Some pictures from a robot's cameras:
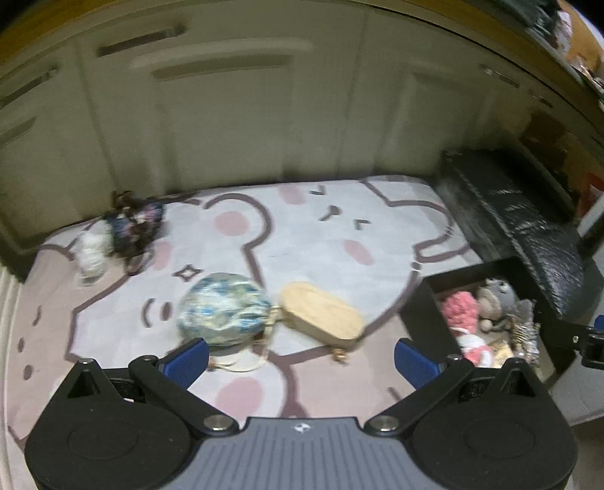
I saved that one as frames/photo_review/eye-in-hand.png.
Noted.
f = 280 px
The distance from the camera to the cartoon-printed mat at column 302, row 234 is 37.6 cm.
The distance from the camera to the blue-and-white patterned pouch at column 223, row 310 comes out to 26.8 cm.
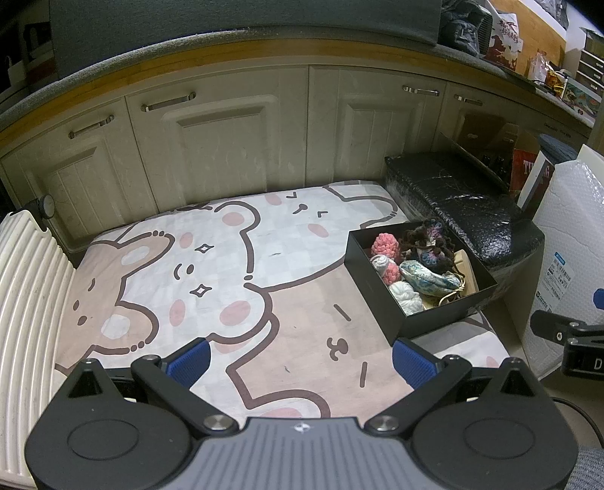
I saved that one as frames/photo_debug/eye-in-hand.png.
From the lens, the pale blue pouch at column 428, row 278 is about 36.7 cm away.
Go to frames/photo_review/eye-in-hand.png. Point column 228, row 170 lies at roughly 39.2 cm from the camera.
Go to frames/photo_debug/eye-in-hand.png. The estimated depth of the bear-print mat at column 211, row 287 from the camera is 44.3 cm.
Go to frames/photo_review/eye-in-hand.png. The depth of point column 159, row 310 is 29.3 cm.
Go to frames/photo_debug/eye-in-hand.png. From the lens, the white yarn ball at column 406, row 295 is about 37.1 cm away.
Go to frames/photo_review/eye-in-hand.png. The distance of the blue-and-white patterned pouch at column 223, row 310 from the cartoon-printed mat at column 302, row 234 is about 15.9 cm.
